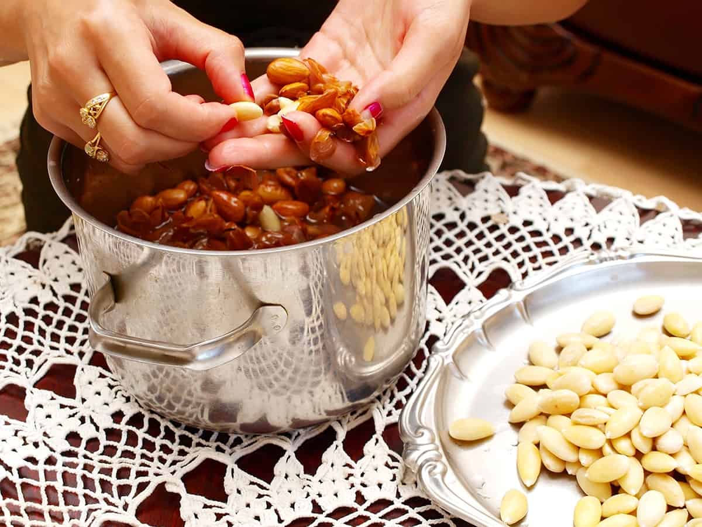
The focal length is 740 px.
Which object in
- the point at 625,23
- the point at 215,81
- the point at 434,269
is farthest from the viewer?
the point at 625,23

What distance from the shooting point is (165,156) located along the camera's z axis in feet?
1.45

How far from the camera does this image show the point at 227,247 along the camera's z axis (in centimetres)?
49

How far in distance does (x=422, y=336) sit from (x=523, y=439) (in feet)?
0.37

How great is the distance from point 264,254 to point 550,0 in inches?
17.4

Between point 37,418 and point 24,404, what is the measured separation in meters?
0.02

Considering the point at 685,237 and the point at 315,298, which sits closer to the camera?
the point at 315,298

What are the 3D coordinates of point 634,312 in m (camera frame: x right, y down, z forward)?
(0.20, 0.04, 0.53)

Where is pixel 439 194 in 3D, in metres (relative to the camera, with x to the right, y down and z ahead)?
(0.08, -0.06, 0.65)

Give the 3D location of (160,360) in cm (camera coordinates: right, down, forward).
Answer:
(-10, 5, 38)

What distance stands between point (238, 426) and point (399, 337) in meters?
0.11

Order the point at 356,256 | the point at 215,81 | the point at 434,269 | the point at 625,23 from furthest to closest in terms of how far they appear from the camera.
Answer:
the point at 625,23
the point at 434,269
the point at 215,81
the point at 356,256

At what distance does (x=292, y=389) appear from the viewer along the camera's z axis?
425mm

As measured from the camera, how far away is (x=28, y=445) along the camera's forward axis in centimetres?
46

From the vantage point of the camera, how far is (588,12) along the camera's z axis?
128cm

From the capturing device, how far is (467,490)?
1.36 feet

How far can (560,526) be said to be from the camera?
405mm

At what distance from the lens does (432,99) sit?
490 mm

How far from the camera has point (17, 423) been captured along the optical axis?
0.47m

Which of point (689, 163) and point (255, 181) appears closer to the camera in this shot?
point (255, 181)

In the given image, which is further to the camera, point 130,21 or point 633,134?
point 633,134

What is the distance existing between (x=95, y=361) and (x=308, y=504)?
20 cm

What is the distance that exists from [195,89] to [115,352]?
0.77 ft
